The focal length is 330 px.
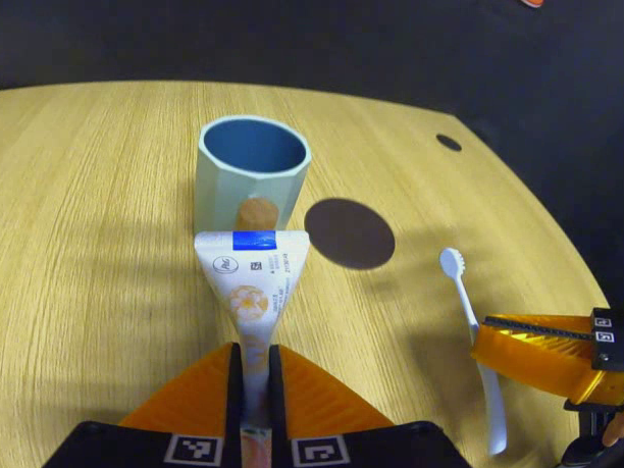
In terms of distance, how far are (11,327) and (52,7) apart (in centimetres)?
45.7

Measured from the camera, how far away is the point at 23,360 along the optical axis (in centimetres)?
14.0

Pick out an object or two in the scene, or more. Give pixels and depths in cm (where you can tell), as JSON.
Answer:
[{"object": "dark round coaster", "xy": [350, 232]}, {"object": "white toothpaste tube", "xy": [253, 275]}, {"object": "light wooden desk", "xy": [23, 275], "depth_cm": 17.7}, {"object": "light blue cup", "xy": [250, 178]}]

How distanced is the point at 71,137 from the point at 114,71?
15.9cm

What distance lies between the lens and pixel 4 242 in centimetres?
18.5

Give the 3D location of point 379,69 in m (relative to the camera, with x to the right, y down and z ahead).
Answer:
(0.128, -0.306, 0.479)

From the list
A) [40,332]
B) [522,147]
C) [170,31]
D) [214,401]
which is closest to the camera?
[214,401]

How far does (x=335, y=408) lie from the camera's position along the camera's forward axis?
0.09m

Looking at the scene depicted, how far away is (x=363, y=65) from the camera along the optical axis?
18.25 inches

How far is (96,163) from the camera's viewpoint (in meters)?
0.28

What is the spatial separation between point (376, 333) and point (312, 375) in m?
0.14

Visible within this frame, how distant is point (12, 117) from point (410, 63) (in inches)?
25.25

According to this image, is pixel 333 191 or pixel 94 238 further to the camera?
pixel 333 191

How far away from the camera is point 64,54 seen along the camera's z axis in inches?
11.74

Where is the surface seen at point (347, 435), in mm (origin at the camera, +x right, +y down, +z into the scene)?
(13, 64, 76)

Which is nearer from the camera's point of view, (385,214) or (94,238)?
(94,238)

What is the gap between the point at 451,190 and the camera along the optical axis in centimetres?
42.6

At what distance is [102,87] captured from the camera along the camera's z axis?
1.190 feet
